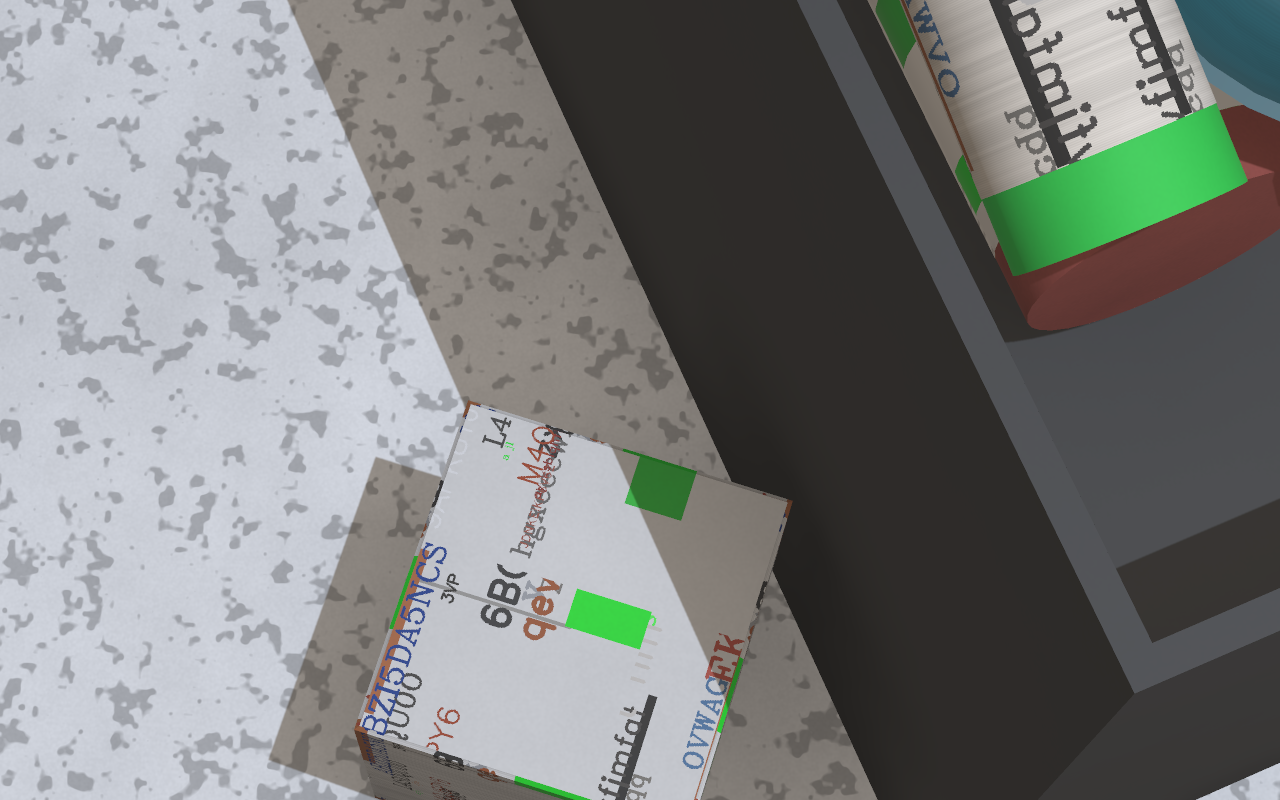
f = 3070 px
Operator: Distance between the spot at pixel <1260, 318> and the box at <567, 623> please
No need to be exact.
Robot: about 7 inches
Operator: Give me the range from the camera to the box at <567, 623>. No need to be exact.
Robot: about 22 inches
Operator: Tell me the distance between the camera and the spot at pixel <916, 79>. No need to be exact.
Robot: about 25 inches
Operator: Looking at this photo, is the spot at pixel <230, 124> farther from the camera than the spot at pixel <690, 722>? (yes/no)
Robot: yes
